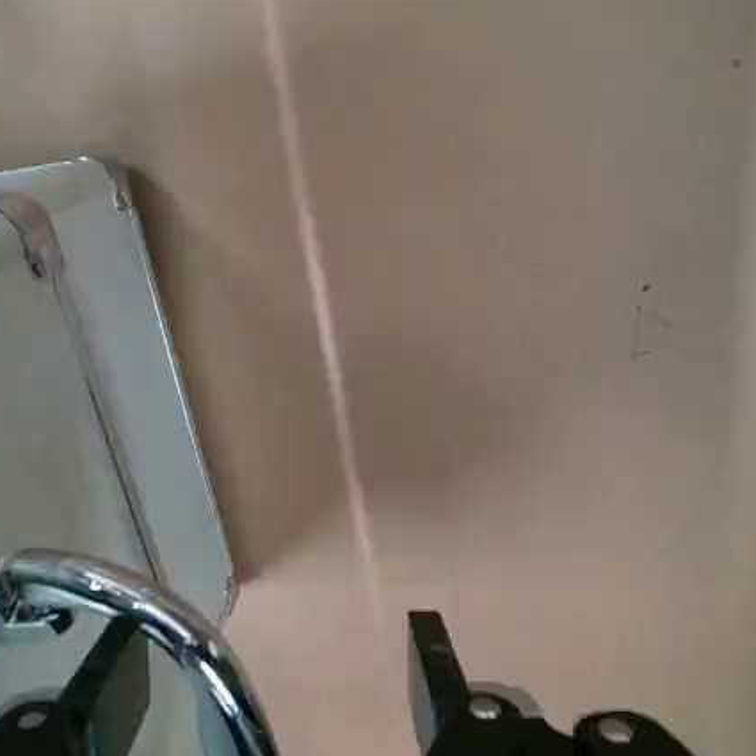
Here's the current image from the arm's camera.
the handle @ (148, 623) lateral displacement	Left by 26mm
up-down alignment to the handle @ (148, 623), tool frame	Up by 9mm
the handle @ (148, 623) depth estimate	141mm
